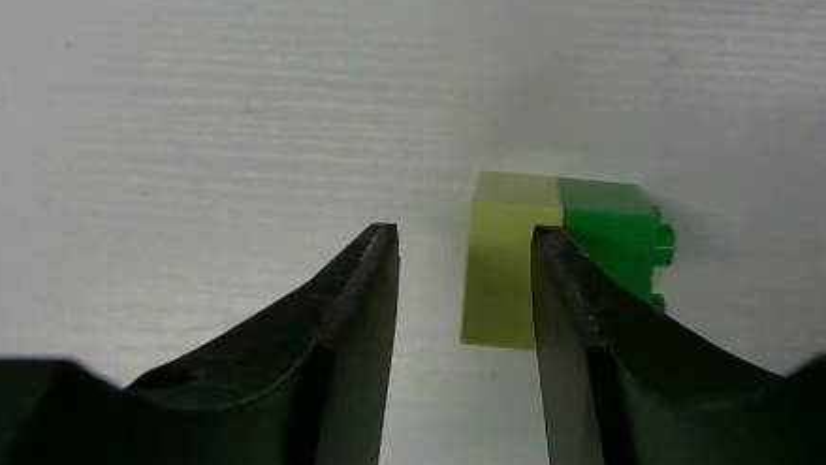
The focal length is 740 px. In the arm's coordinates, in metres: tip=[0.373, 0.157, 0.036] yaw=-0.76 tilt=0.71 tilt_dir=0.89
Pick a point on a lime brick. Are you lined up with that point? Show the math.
Lime brick: at (505, 256)
Going straight down, the gripper lands at: (462, 241)
Error right in the image ~ 0.008 m
Error up in the image ~ -0.003 m
Image right, in the arm's axes = (cos(yaw), sin(yaw)) = (cos(-0.76), sin(-0.76)) = (0.725, -0.689)
Image up, in the arm's axes = (-sin(yaw), cos(yaw)) = (0.689, 0.725)
Move = error right * image right + error up * image up = 0.008 * (0.725, -0.689) + (-0.003) * (0.689, 0.725) = (0.004, -0.008) m
New position = tip + move = (0.373, 0.157) + (0.004, -0.008) = (0.377, 0.149) m
Length of the move = sqrt(0.004**2 + (-0.008)**2) = 0.009 m
Lined up (within 0.02 m)? 0.009 < 0.02, so yes
